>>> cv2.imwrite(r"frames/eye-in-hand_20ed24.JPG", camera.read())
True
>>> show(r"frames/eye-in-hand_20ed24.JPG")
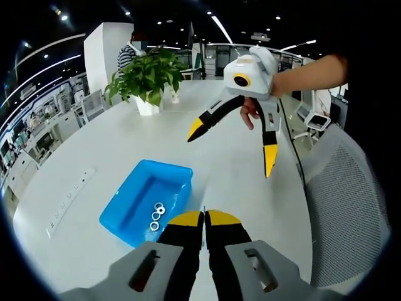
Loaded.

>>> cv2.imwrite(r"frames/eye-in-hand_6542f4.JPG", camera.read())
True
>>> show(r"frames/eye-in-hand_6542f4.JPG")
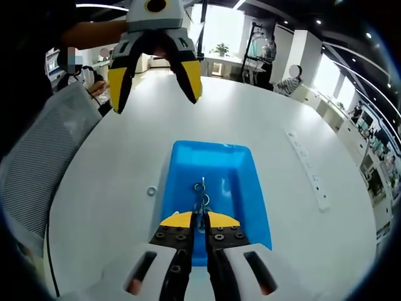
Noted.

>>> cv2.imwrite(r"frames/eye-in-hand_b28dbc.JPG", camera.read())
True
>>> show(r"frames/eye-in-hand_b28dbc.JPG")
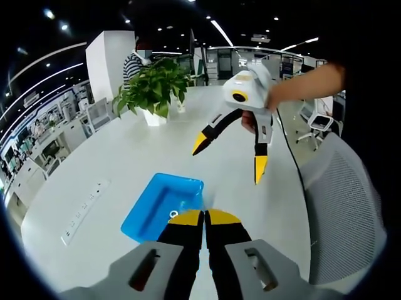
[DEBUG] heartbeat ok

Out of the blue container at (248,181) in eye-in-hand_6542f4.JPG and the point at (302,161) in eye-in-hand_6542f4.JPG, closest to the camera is the blue container at (248,181) in eye-in-hand_6542f4.JPG.
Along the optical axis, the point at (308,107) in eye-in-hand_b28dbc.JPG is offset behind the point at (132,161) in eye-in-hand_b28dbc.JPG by 0.986 m.
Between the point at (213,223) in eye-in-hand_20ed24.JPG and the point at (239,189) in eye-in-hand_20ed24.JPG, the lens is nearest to the point at (213,223) in eye-in-hand_20ed24.JPG.
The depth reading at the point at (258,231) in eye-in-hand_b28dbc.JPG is 0.213 m.
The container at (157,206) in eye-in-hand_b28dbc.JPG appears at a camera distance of 0.280 m.
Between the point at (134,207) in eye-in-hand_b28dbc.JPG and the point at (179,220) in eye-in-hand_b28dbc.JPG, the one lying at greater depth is the point at (134,207) in eye-in-hand_b28dbc.JPG.
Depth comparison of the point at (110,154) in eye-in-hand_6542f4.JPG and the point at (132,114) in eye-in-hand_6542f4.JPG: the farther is the point at (132,114) in eye-in-hand_6542f4.JPG.
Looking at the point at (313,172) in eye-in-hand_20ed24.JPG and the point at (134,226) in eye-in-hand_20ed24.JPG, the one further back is the point at (313,172) in eye-in-hand_20ed24.JPG.
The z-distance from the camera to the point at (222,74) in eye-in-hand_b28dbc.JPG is 5.290 m.
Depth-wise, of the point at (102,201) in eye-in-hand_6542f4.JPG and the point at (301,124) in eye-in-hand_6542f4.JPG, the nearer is the point at (102,201) in eye-in-hand_6542f4.JPG.
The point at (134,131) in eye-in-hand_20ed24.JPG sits 0.490 m from the camera.
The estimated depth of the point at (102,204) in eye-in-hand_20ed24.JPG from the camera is 0.223 m.
